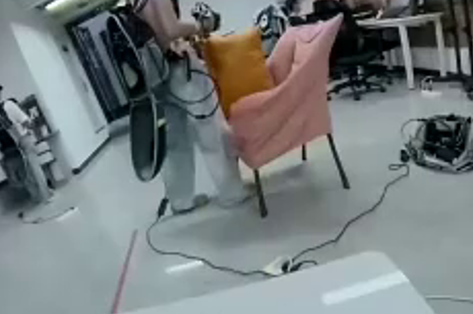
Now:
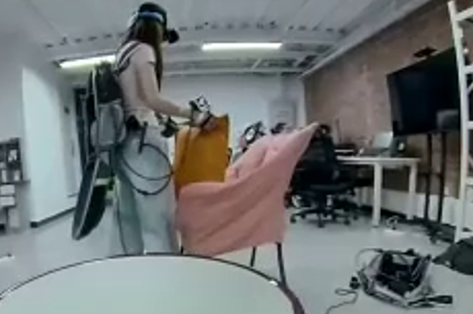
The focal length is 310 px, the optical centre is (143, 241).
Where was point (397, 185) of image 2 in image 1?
[425, 42]
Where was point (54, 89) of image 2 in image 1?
[46, 33]
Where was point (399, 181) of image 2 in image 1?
[426, 37]
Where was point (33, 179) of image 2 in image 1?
[61, 128]
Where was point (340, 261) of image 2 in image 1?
[386, 135]
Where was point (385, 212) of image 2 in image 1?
[418, 72]
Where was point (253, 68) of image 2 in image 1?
out of view
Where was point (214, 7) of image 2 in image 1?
out of view
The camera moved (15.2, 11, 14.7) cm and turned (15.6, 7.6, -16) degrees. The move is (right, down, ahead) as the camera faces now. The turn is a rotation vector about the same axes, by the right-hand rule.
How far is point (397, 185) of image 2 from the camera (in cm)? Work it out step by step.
In image 1: (425, 42)
Lens distortion: too large to triangulate
Depth by eye ≈ 314.0 cm
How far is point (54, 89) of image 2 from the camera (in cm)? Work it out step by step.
In image 1: (46, 33)
Lens distortion: too large to triangulate
Depth by eye ≈ 514.7 cm
